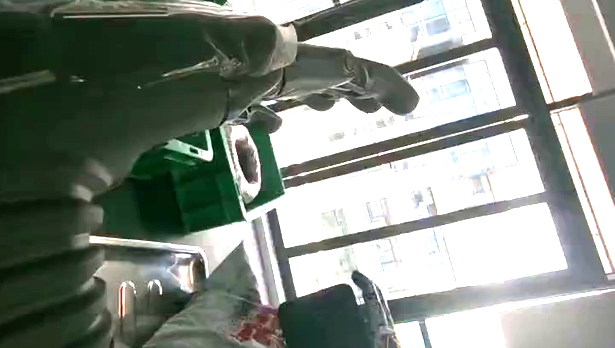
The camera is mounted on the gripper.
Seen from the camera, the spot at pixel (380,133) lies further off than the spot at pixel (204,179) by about 1.92 meters.
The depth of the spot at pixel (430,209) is 2.38 meters.
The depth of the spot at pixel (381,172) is 2.48 meters.
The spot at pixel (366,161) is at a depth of 2.49 meters.
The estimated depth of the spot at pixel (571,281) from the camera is 2.09 meters.
